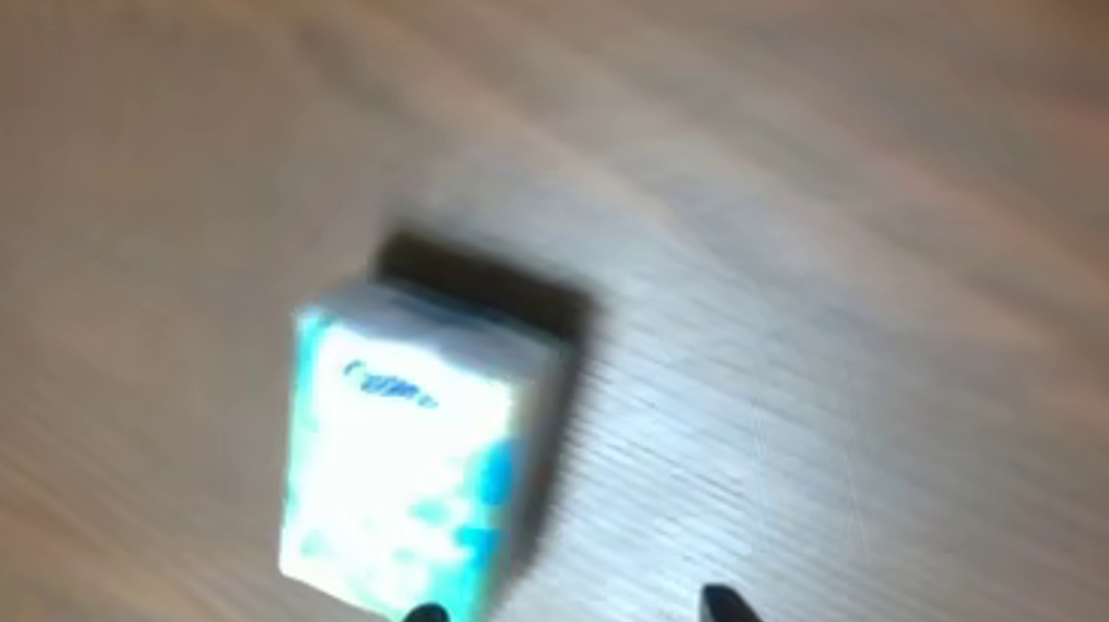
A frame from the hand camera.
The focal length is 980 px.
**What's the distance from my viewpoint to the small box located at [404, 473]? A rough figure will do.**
Around 21 centimetres

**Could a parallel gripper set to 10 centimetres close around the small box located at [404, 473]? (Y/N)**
Y

